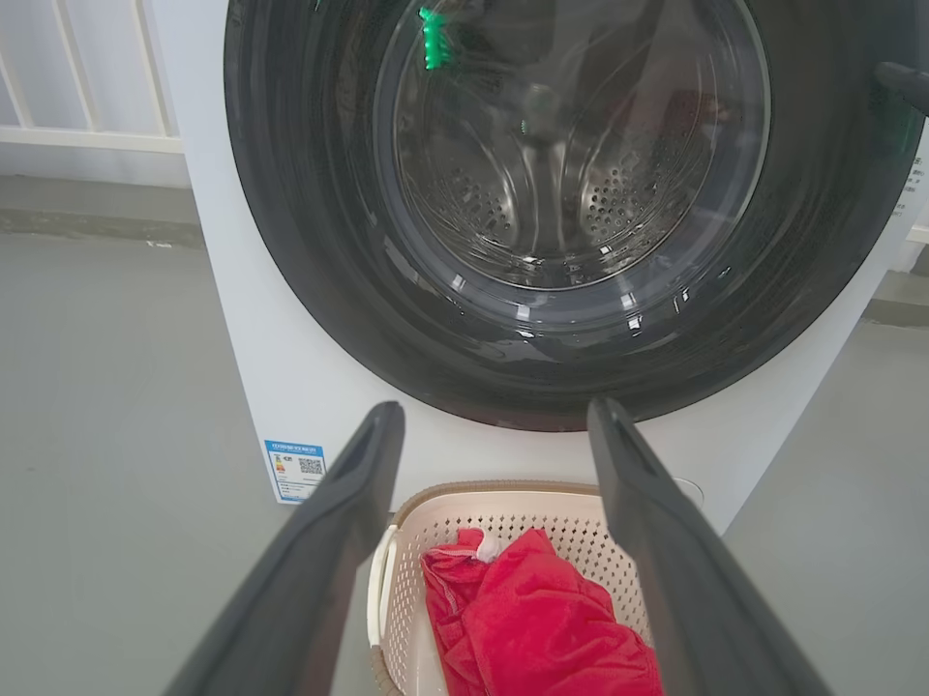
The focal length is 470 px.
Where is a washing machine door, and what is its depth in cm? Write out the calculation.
Position in the image: (312, 241)
Opposite edges: (254, 216), (886, 216)
Apparent size = 886 - 254 = 632 px
Real size ≈ 45.3 cm
Depth = focal length * real size / apparent size = 470 * 45.3 / 632 = 33.7 cm
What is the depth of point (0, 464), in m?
0.616
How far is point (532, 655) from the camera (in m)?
0.402
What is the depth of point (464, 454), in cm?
52.7
